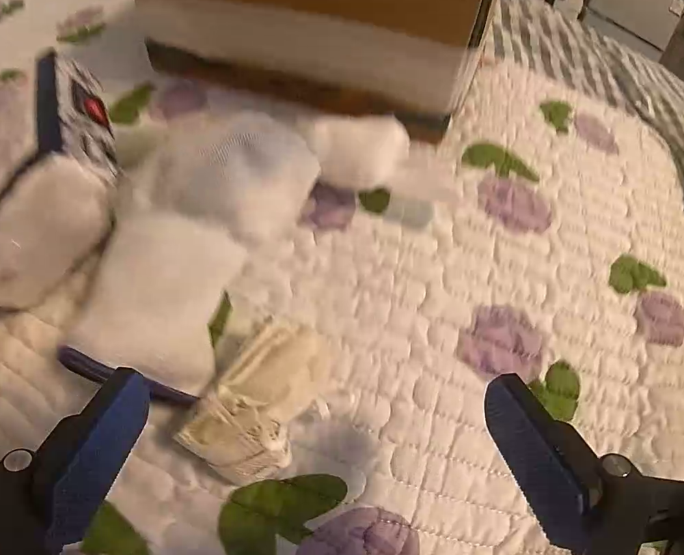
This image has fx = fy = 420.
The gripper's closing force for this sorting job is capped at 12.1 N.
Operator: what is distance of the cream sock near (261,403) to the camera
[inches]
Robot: 5.2
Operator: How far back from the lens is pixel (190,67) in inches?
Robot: 9.6
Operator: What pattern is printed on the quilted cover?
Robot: It has a print of purple flowers with green leaves.
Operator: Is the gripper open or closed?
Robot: It is open.
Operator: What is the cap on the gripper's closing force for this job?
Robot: The closing force is capped at 12.1 N.
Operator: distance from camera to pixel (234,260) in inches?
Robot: 6.0
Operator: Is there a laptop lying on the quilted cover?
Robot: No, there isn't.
